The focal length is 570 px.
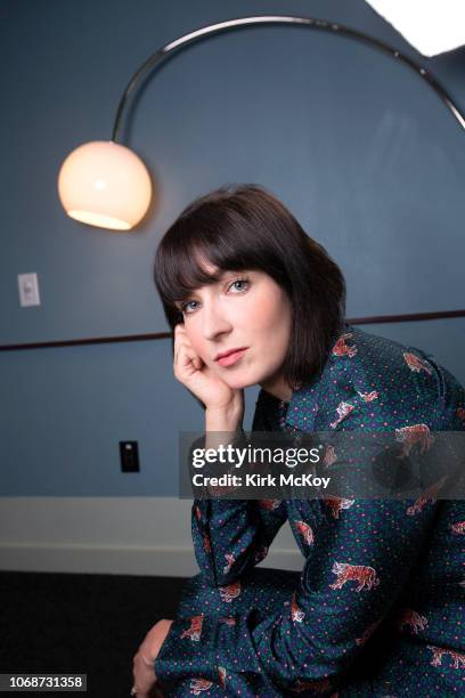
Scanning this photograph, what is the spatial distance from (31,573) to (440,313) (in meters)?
2.08

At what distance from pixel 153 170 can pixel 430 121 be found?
1.05 m

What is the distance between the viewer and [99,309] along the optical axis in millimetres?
2412

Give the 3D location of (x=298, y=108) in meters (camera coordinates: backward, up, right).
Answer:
(-2.14, 0.90, 0.24)

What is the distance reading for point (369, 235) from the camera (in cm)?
212

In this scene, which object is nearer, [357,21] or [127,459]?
[357,21]

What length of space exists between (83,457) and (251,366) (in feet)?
5.51

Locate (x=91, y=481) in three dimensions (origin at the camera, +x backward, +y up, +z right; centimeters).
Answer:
(-253, -59, -62)

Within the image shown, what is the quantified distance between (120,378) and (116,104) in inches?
43.9

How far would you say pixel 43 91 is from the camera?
2.40 meters

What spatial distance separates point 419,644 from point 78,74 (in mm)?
2340

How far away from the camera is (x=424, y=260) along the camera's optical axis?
207 cm

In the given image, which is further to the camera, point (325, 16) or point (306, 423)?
point (325, 16)

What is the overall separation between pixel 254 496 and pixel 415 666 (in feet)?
1.43

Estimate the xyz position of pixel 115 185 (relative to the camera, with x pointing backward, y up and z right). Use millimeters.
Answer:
(-1999, 570, -407)

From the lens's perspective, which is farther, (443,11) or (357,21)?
(357,21)

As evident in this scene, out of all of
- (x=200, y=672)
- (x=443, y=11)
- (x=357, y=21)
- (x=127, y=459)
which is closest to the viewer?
(x=200, y=672)

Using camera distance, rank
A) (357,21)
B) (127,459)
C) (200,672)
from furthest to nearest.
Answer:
1. (127,459)
2. (357,21)
3. (200,672)

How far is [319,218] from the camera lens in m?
2.16

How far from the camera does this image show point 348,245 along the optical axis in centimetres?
215

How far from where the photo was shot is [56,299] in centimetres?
246

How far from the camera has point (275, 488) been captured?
4.03ft

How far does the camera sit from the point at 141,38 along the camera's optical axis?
2277 mm
